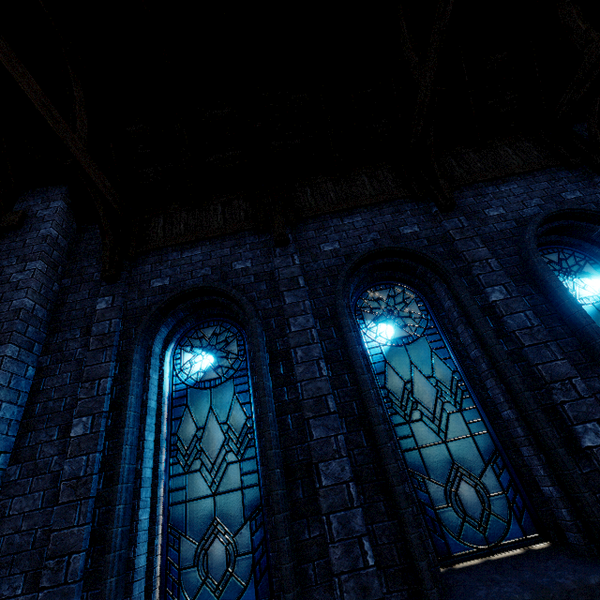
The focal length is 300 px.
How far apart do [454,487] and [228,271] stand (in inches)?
173

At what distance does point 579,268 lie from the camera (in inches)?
197

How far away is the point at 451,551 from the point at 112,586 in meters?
3.49

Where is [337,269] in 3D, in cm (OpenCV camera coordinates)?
(63, -50, 496)

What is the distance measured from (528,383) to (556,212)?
3001 mm

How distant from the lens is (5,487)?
367 cm

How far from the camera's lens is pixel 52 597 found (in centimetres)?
303

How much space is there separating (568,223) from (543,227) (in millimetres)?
416

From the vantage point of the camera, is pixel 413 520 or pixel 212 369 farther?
pixel 212 369

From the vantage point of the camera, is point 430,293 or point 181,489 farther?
point 430,293

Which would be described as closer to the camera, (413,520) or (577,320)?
(413,520)

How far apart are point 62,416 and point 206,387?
1896mm

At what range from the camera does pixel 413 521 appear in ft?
9.66

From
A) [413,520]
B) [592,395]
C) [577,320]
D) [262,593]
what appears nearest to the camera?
[413,520]

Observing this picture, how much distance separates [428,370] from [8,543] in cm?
549

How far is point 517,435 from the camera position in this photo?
11.5 feet

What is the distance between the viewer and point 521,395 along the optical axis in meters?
3.47

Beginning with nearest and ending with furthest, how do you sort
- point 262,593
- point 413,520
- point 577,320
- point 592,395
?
point 413,520 < point 262,593 < point 592,395 < point 577,320

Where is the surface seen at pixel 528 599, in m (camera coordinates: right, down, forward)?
(1.90, 2.50, 2.50)

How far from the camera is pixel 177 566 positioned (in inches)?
135

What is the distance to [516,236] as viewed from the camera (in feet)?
16.4

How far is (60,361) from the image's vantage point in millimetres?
4523

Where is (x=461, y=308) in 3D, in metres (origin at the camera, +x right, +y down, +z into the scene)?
(2.30, 0.13, 4.27)
